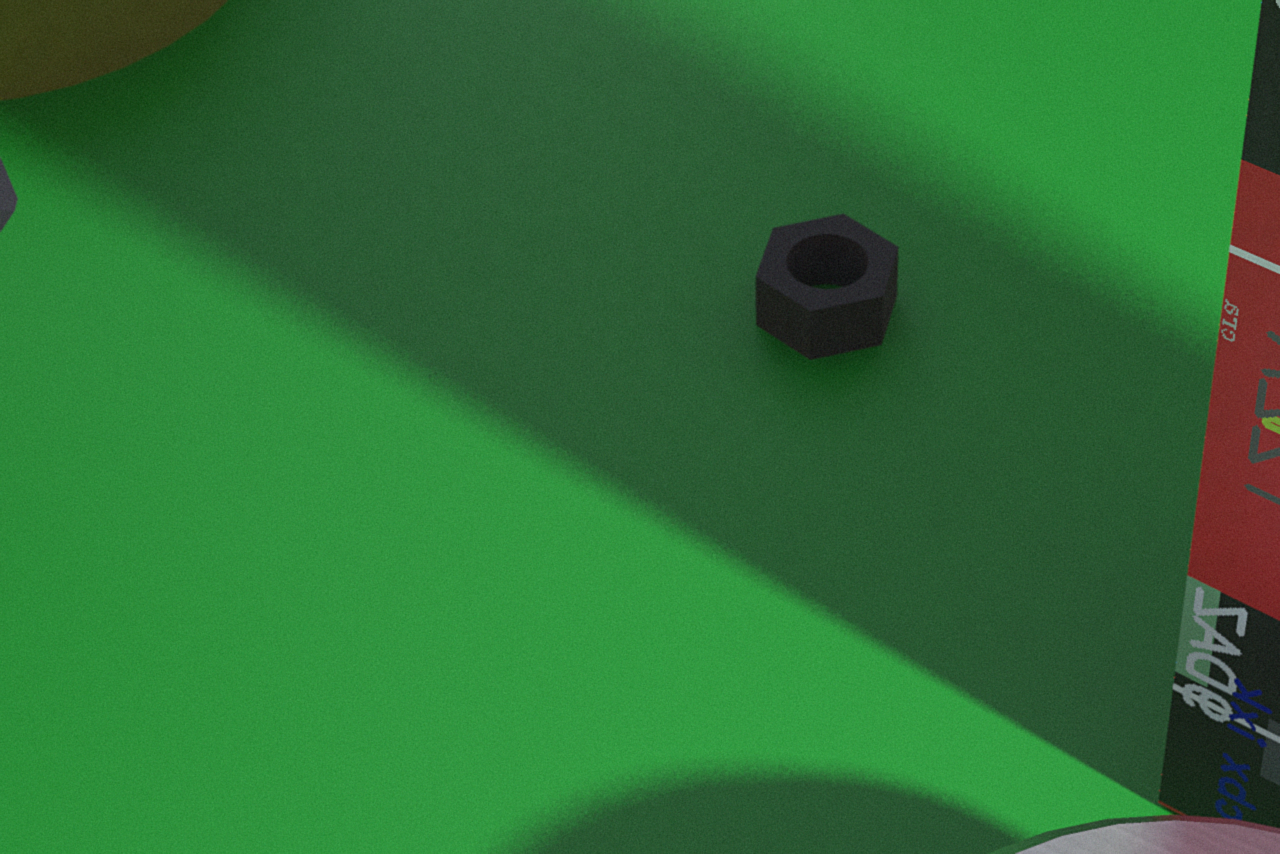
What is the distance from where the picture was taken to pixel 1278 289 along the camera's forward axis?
345 mm

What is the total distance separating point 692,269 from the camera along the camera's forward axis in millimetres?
490

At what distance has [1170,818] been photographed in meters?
0.370

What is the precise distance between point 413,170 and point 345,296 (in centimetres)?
3.1

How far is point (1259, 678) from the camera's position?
0.386 metres

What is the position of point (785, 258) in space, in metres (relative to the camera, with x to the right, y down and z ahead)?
(0.022, -0.025, 0.476)

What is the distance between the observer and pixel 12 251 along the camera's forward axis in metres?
0.498

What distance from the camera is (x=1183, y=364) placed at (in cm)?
47.2

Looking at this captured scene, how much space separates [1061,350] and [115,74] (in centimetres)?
16.5

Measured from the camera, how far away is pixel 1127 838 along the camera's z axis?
36.6 centimetres

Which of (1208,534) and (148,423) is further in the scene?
(148,423)

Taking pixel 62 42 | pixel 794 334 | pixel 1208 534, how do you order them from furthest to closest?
1. pixel 62 42
2. pixel 794 334
3. pixel 1208 534

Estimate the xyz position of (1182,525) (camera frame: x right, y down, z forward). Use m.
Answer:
(0.076, 0.014, 0.449)

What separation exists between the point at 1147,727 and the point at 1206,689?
0.101 ft

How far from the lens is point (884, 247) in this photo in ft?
1.564

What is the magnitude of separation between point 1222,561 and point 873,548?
79mm

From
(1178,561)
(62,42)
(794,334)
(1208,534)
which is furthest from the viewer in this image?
(62,42)

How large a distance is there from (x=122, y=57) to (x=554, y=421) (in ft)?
0.369

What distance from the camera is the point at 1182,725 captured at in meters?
0.400

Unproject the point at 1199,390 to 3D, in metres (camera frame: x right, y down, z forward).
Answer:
(0.082, -0.005, 0.468)

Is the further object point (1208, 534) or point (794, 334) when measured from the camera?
point (794, 334)

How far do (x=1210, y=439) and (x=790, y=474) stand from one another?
102 mm
